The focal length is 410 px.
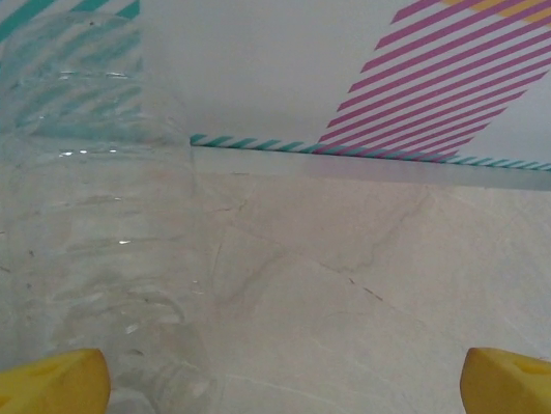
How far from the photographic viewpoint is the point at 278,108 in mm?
185

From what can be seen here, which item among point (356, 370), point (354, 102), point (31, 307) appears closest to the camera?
point (31, 307)

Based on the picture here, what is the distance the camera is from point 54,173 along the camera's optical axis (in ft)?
0.520

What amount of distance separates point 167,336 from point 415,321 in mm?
104

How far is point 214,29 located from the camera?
0.471 feet

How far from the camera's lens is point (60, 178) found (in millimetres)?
158

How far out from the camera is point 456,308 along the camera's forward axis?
0.598 feet

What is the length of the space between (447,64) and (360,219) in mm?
76

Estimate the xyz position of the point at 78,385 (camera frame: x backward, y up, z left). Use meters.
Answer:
(-0.080, -0.036, 0.039)

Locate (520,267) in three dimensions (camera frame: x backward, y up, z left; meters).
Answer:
(-0.204, -0.031, -0.125)

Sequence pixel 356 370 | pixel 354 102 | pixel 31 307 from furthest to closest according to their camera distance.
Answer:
pixel 354 102, pixel 356 370, pixel 31 307

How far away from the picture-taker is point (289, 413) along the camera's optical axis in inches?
5.65

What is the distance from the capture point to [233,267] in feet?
0.531

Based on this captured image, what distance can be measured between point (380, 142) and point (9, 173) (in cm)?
17.1

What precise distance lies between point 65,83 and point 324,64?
0.330ft

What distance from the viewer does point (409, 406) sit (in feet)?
0.514

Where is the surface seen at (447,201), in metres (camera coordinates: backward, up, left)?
(-0.209, 0.003, -0.089)

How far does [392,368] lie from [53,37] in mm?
175

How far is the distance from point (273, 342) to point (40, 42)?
0.441 ft

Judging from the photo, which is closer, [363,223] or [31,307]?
[31,307]

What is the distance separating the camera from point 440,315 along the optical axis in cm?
17.8

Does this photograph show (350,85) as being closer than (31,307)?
No

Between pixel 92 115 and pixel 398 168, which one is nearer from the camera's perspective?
pixel 92 115
